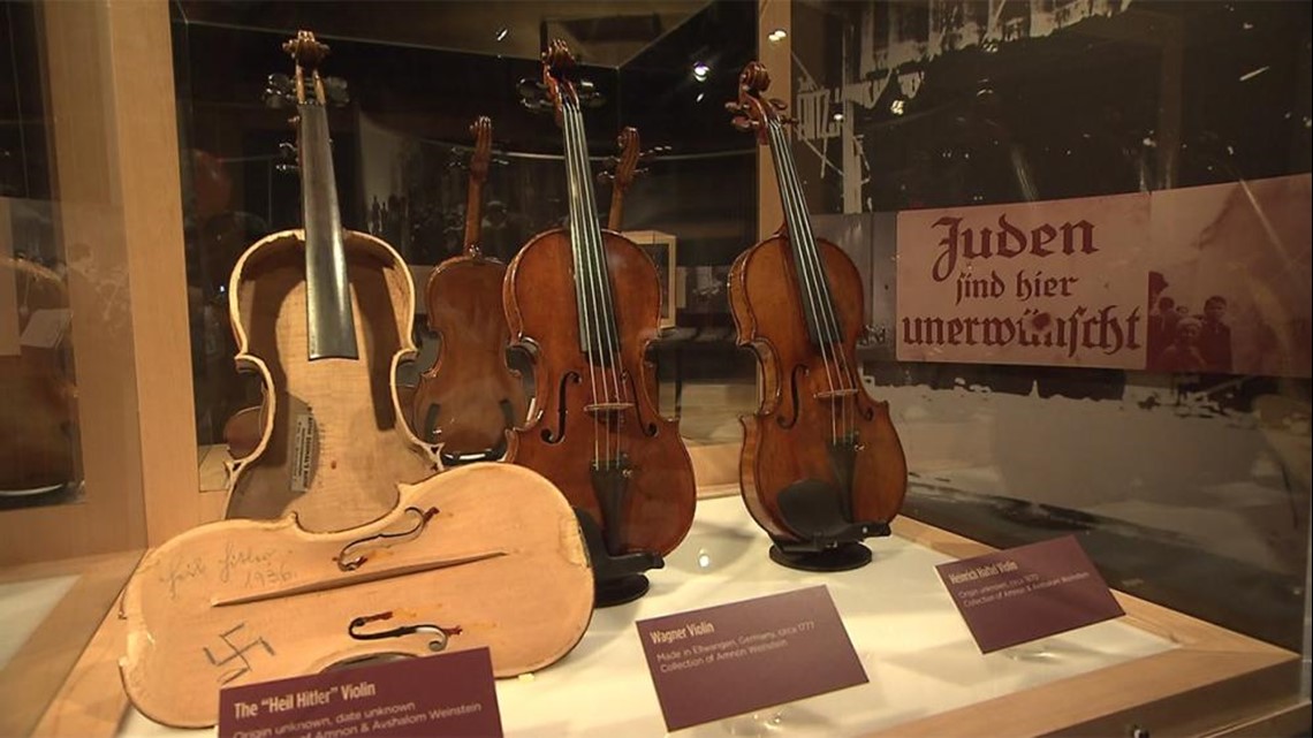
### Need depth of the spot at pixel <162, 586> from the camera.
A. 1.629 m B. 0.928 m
B

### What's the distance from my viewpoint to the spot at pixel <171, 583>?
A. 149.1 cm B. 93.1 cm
B

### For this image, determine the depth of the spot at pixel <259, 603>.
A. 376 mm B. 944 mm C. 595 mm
B

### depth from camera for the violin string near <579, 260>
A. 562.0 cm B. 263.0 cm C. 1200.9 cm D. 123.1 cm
D

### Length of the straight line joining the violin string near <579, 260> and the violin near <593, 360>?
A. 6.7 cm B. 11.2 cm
B

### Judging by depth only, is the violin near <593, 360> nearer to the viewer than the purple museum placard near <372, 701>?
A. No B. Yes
A

